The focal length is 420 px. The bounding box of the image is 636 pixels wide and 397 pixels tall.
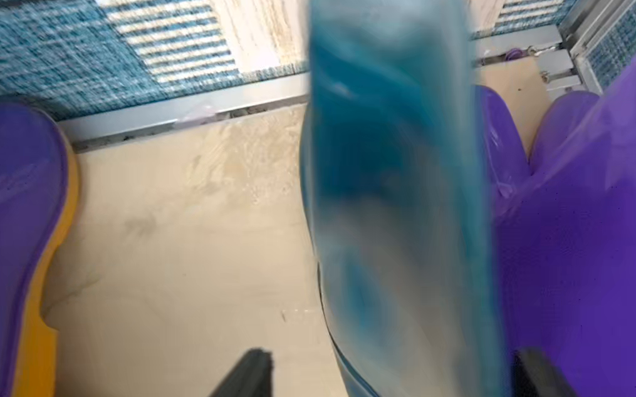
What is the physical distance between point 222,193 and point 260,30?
0.13 meters

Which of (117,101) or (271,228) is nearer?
(271,228)

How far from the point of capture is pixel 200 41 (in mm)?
358

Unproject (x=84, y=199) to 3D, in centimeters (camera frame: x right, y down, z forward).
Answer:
(-18.1, -0.3, 38.0)

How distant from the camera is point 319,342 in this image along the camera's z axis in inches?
13.35

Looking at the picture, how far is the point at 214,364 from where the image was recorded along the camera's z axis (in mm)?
343

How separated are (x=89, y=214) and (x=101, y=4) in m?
0.15

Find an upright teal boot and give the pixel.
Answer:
(384, 156)

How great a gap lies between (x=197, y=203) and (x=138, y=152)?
0.223ft

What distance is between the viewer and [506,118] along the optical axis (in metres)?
0.35

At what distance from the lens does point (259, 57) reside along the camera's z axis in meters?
0.39

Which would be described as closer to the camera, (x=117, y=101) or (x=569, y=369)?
(x=569, y=369)

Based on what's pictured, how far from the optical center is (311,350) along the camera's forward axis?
338 mm

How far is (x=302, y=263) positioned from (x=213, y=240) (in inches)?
2.86

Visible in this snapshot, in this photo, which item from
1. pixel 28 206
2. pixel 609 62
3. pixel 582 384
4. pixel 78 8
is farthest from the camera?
pixel 609 62

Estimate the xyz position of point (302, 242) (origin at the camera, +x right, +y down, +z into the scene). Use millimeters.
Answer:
(-9, 31, 358)

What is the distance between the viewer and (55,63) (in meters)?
0.36

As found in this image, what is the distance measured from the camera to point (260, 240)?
361 millimetres
